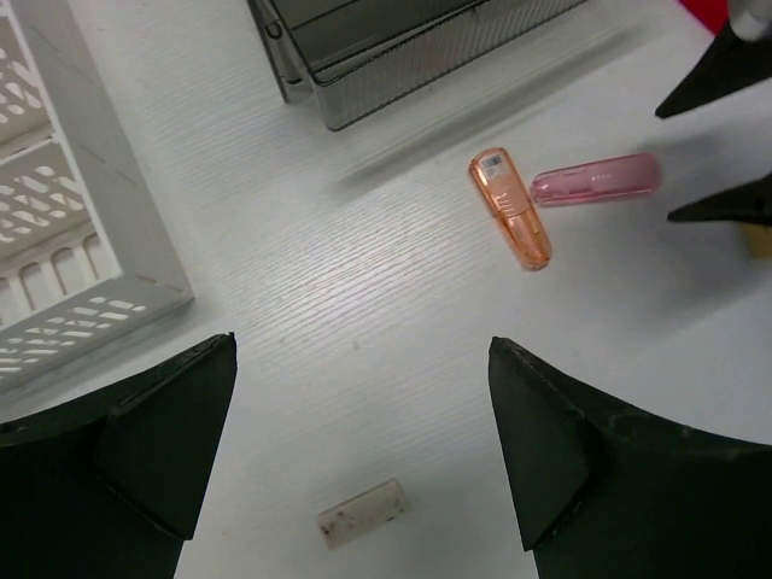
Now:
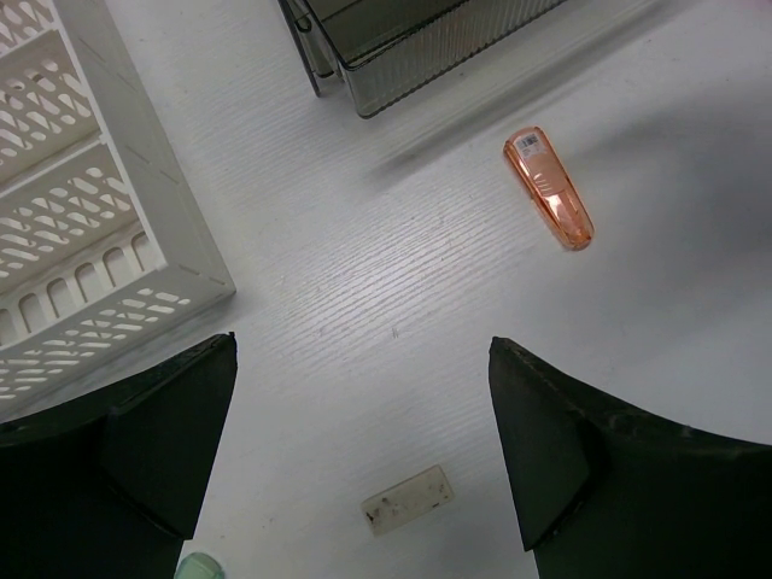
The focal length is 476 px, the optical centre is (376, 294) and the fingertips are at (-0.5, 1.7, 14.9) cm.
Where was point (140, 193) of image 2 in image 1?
[95, 197]
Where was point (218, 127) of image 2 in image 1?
[181, 127]
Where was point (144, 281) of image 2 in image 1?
[97, 290]
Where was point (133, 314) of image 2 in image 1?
[83, 321]
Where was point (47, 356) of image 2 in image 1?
out of view
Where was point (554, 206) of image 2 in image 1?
[516, 226]
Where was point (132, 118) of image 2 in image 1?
[87, 114]
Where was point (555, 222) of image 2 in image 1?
[516, 242]
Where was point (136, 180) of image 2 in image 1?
[91, 182]
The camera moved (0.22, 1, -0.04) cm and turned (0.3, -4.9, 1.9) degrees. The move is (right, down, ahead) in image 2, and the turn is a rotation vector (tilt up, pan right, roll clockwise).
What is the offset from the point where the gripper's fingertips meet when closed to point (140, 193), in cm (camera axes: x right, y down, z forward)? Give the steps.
In image 1: (95, 197)
Lens distortion: small
With the camera's turn undone = (95, 197) rotated by (-0.3, 4.9, -1.9) degrees = (145, 212)
Parallax in y = 212 − 193 = 19 px
Pixels from centre = 212 − 294 = -82 px
Depth = (focal length × move down − pixels from centre × move ahead) ÷ parallax = (476 × 1 − (-82) × (-0.04)) ÷ 19 = (476 − 3.28) ÷ 19 = 472.72 ÷ 19 = 24.9 cm
Right of the camera ≈ -12.5 cm
Down from the camera ≈ -5.3 cm
From the fingertips = (right, down, depth) − fingertips = (-12.5, -5.3, 24.9) − (-0.5, 1.7, 14.9) = (-12.0, -7.0, 10.0) cm
Between the fingers? no
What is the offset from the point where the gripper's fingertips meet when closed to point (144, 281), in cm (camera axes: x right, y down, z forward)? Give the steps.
In image 1: (97, 290)
Lens distortion: small
With the camera's turn undone = (97, 290) rotated by (-0.3, 4.9, -1.9) degrees = (149, 301)
Parallax in y = 301 − 281 = 20 px
Pixels from centre = 301 − 294 = 7 px
Depth = (focal length × move down − pixels from centre × move ahead) ÷ parallax = (476 × 1 − 7 × (-0.04)) ÷ 20 = (476 − (-0.28)) ÷ 20 = 476.28 ÷ 20 = 23.8 cm
Right of the camera ≈ -11.8 cm
Down from the camera ≈ -0.6 cm
From the fingertips = (right, down, depth) − fingertips = (-11.8, -0.6, 23.8) − (-0.5, 1.7, 14.9) = (-11.3, -2.3, 8.9) cm
Between the fingers? no
